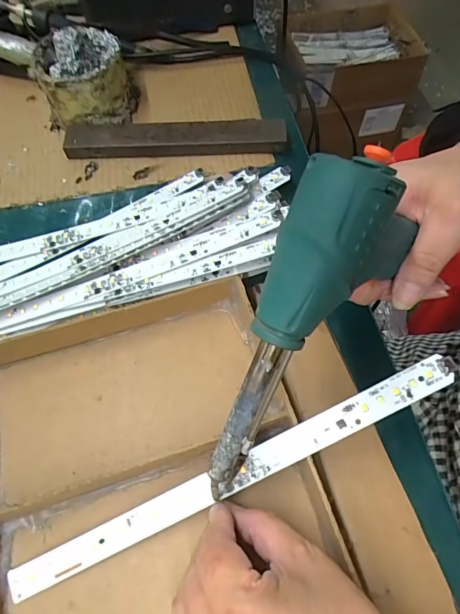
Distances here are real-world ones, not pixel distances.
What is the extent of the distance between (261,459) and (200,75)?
0.403 meters

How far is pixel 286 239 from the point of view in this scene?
181 millimetres

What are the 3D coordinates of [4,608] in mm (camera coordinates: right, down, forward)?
(-132, 176, 242)

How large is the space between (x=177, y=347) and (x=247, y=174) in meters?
0.157

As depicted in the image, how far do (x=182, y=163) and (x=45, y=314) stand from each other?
19.0 centimetres

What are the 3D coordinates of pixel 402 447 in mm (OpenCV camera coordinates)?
(114, 94, 275)

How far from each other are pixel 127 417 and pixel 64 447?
45 mm

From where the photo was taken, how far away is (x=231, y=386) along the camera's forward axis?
0.971 feet

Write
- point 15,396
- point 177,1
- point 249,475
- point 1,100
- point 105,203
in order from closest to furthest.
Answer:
point 249,475 < point 15,396 < point 105,203 < point 1,100 < point 177,1

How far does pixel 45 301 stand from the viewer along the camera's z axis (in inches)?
12.10

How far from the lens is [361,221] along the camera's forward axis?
0.562 feet

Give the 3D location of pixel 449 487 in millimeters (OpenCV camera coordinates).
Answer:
(160, 131, 301)

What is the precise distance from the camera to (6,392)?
29.7 cm

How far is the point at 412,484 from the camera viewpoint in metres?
0.265

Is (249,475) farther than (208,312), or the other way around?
(208,312)

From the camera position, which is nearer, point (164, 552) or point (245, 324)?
point (164, 552)

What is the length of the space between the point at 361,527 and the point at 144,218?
276 millimetres

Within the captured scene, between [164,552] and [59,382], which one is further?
[59,382]

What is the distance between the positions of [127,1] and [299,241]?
1.897 ft

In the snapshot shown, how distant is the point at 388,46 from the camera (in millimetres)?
1136

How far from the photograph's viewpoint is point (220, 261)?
0.297 meters

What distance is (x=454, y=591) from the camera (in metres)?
0.237

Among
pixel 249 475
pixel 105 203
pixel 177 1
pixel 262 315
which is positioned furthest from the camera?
pixel 177 1
